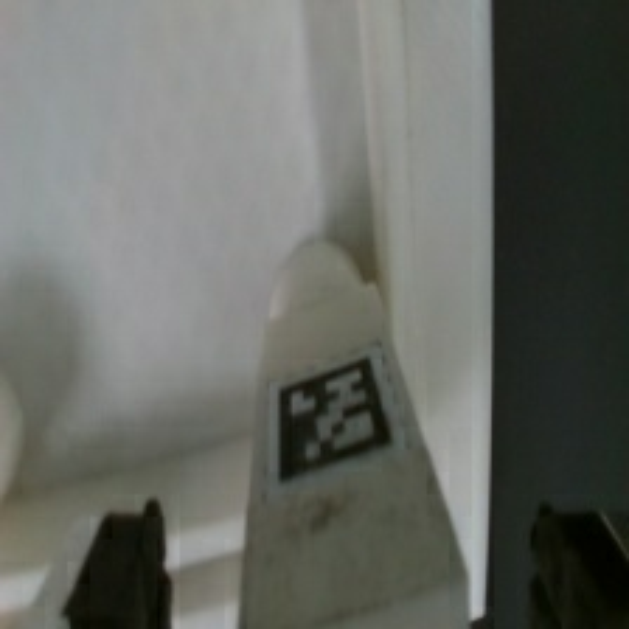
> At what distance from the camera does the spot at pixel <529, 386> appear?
The distance between the lens and the spot at pixel <529, 386> is 16.2 cm.
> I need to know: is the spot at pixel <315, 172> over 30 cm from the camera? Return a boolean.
False
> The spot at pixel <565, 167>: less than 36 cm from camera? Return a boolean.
True
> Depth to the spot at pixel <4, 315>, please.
Seen from the camera, the spot at pixel <4, 315> lies at a depth of 13.9 cm.
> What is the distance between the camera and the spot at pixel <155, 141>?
The camera's distance to the spot at pixel <155, 141> comes out to 13.3 cm.
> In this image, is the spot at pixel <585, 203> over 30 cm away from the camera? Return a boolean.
False
